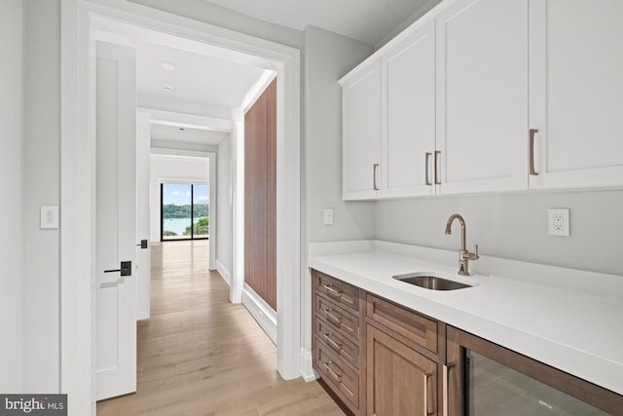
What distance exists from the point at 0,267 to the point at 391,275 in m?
1.79

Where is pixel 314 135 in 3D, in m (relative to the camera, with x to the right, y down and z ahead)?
(0.03, -0.55, 2.20)

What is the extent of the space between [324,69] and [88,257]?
201 centimetres

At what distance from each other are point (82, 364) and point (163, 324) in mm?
1749

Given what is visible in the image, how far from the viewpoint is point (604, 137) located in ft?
3.03

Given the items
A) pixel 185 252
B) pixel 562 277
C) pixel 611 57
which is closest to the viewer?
pixel 611 57

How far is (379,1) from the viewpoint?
1932mm

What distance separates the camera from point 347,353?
5.65 ft

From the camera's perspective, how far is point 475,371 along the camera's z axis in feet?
3.30

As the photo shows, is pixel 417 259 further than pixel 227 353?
No

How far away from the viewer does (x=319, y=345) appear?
6.79ft

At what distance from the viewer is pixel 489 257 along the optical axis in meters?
1.57

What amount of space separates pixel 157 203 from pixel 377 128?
10671mm

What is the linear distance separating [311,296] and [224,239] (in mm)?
3614

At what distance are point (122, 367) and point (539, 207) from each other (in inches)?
107

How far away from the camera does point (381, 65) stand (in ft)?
6.13

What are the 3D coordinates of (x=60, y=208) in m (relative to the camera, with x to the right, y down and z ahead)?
(-1.33, 0.00, 1.53)

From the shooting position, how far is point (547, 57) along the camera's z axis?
106cm

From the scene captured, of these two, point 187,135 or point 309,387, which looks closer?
point 309,387

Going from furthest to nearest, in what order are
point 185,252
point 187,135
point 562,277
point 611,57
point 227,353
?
point 185,252
point 187,135
point 227,353
point 562,277
point 611,57

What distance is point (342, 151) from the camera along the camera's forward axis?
2303mm

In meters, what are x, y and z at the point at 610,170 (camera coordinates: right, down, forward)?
(0.95, -0.12, 0.91)

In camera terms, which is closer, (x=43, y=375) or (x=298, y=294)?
(x=43, y=375)
